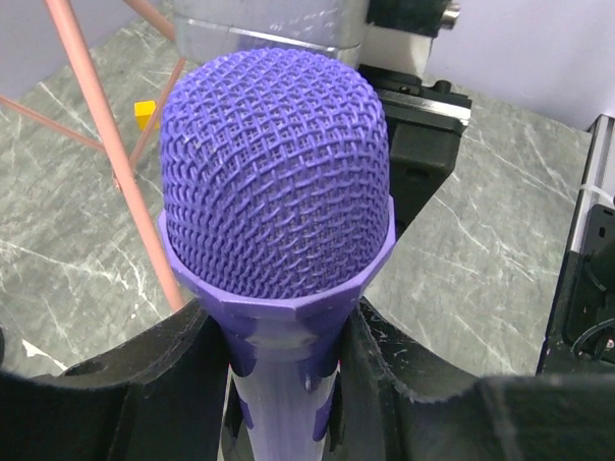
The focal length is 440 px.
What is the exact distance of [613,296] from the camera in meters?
0.445

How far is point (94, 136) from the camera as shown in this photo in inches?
21.69

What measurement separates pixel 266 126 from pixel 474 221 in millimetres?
486

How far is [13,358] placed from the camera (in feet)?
1.272

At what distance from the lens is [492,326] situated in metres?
0.436

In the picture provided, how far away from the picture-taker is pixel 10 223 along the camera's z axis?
18.52 inches

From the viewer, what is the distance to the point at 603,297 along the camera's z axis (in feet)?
1.475

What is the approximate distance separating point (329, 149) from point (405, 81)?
0.081 meters

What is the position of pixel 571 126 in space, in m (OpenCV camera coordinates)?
(0.405, -0.159, 0.672)

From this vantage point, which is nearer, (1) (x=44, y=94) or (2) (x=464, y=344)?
(2) (x=464, y=344)

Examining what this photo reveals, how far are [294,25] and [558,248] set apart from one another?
50.3 cm

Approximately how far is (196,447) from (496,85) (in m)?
0.723

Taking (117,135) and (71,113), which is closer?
(117,135)

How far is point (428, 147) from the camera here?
136 millimetres

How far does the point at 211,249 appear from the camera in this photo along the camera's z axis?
0.078m

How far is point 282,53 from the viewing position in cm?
8.2

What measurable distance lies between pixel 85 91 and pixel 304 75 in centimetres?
29.5

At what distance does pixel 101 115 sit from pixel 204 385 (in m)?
0.287

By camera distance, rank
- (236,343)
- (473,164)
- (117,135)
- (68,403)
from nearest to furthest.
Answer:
(68,403)
(236,343)
(117,135)
(473,164)

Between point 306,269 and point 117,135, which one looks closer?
point 306,269

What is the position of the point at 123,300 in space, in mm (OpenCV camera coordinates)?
(-180, 69, 427)

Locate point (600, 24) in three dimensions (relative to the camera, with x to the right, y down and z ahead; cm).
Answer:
(37.3, -26.2, 56.1)

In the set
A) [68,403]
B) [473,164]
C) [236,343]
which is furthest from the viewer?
[473,164]
